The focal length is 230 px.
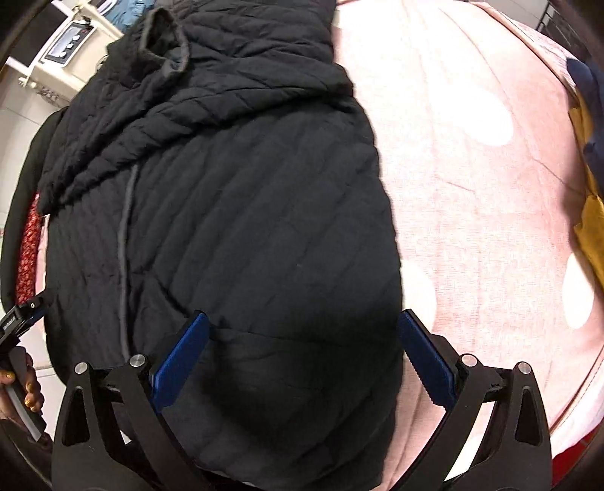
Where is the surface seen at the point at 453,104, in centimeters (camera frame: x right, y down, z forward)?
(16.1, -14.7, 16.9)

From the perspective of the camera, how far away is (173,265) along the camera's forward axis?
17.0cm

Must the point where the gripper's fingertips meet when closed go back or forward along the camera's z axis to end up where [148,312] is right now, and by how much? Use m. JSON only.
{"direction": "forward", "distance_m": 0.041}

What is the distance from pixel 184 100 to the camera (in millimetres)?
178

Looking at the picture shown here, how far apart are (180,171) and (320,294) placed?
16.1cm

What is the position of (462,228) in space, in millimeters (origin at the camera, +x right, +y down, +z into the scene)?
(126, -14, 148)

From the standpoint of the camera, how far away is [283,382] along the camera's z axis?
12.9cm

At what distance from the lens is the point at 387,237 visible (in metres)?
0.15

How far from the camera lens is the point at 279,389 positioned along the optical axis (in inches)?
5.04

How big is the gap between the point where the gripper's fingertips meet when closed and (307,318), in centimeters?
1.3

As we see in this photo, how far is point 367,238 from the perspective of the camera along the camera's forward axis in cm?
14.6

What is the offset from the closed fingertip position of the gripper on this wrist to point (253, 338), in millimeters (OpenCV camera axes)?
(-31, 24, 12)

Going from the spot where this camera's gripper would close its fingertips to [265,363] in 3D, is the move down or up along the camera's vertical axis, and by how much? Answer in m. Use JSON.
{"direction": "down", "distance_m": 0.038}

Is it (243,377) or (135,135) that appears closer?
(243,377)

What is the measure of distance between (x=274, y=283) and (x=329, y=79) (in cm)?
17.2

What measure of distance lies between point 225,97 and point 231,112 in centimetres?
1.9

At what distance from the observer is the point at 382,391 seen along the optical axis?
0.12 m

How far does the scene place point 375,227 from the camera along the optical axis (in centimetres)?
14.8

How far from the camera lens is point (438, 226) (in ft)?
0.50

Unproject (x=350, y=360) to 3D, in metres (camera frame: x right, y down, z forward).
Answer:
(0.031, 0.070, 0.128)

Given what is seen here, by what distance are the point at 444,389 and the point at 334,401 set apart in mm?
79

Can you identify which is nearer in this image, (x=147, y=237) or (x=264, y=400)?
(x=264, y=400)

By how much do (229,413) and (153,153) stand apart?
0.831 ft

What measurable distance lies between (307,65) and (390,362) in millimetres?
244
